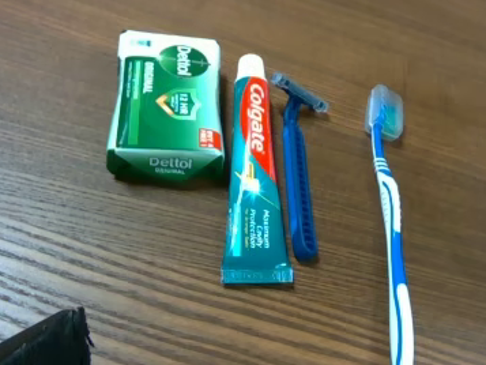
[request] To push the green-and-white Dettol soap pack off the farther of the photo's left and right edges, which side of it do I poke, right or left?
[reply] Left
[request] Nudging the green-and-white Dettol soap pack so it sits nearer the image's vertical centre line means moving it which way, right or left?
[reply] Right
